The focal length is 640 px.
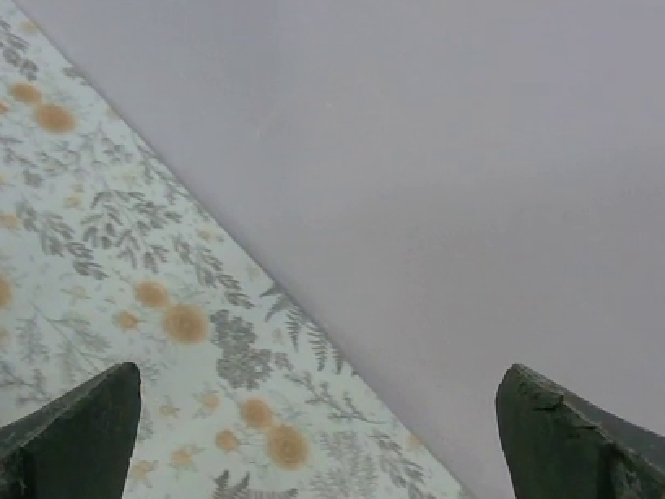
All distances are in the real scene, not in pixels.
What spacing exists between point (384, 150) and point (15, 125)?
1.211 ft

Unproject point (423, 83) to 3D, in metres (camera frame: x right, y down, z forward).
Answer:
(0.068, -0.124, 0.492)

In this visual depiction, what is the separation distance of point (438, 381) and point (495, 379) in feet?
0.20

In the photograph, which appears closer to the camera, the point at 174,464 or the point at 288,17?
the point at 174,464

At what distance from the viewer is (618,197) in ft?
1.45

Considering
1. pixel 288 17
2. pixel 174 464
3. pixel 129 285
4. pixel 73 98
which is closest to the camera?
pixel 174 464

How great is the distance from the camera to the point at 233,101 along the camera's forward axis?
1.998 feet

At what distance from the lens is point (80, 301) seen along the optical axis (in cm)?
55.1

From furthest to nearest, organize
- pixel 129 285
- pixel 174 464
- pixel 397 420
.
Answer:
pixel 397 420, pixel 129 285, pixel 174 464

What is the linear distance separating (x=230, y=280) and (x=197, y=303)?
47mm

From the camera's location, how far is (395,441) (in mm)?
617

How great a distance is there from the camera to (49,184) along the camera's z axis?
608 millimetres

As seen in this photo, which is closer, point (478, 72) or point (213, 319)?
point (478, 72)

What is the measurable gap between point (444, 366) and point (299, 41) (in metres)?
0.31

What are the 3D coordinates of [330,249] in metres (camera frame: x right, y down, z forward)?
(-0.002, 0.001, 0.614)

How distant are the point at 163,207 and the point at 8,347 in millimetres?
216

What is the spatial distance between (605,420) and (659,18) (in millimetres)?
361

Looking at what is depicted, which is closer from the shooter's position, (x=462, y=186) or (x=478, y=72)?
(x=478, y=72)

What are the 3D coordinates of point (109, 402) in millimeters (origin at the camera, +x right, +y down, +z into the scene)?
(-45, 31, 127)

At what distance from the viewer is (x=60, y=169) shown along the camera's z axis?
62.4cm

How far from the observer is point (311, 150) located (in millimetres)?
579

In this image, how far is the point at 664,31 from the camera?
0.39m

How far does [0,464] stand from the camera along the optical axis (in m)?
0.09
